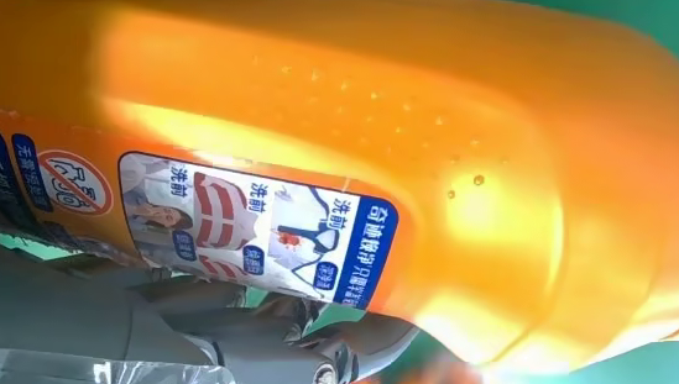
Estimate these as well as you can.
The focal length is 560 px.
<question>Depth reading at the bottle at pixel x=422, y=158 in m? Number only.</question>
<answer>0.097</answer>
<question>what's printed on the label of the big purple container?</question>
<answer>it's orange, not purple</answer>
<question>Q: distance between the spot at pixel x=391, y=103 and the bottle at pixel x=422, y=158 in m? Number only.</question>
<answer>0.011</answer>
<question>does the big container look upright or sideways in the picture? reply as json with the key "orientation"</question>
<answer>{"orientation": "sideways"}</answer>
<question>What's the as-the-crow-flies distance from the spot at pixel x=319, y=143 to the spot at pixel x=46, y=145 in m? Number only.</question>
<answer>0.053</answer>
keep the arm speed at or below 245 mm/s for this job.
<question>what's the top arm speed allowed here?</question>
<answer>245 mm/s</answer>
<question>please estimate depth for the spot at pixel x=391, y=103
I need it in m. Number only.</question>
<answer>0.094</answer>
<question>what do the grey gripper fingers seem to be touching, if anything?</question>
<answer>they look to be up against the labelled side of a plastic bottle, or very close to it.</answer>
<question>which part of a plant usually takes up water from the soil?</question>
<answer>the roots</answer>
